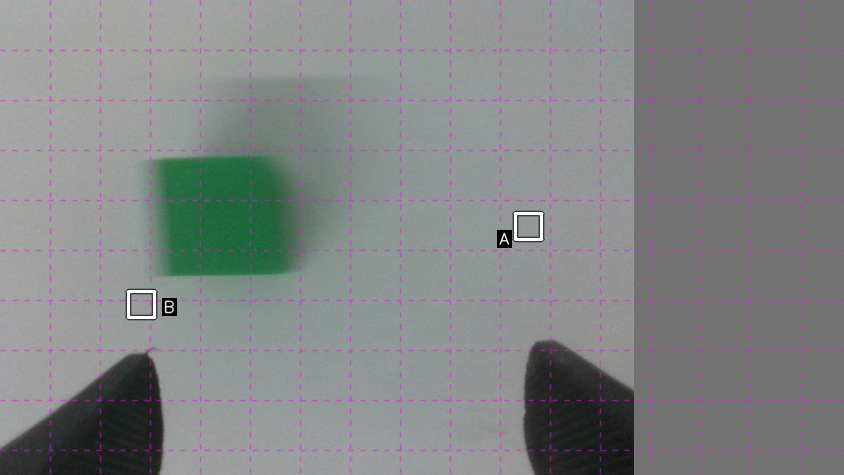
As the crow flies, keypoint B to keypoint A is 191 millimeters.
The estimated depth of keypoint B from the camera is 301 millimeters.
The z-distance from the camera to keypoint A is 275 millimeters.
